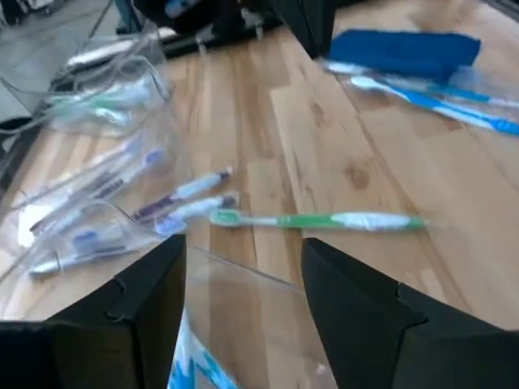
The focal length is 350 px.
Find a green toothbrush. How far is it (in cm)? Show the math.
Pixel: (346, 220)
Edge pixels: (209, 217), (425, 222)
Apparent span = sqrt((425 - 209)**2 + (222 - 217)**2) = 216 px
True span ~ 19.0 cm
Distance = focal length * true span / apparent span = 350 * 19.0 / 216 = 30.8 cm
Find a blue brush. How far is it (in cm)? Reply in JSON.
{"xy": [454, 111], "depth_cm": 35.7}
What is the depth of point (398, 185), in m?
0.33
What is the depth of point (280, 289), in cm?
28.9
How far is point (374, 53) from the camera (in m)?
0.47
